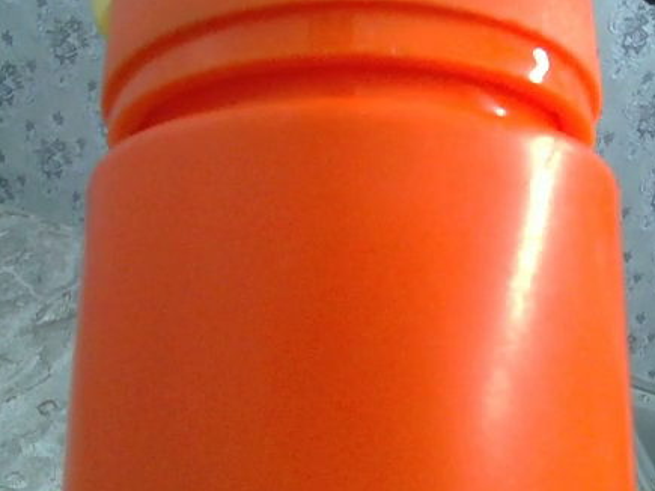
Compared with the spot at [198, 107], is the spot at [639, 131] farther from the camera?
Answer:
yes
Is it the case that the bottle at [348, 289] is closer to the camera than the spot at [35, 488]?
Answer:
yes
Compare the depth of the spot at [341, 136] and the spot at [39, 151]; which is closer to the camera?
Answer:
the spot at [341, 136]
